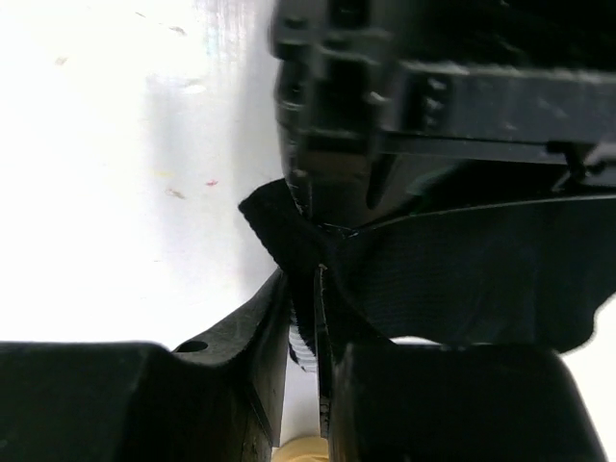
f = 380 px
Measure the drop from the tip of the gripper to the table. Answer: 0.016 m
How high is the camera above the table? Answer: 0.151 m
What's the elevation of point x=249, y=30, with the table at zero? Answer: 0.000 m
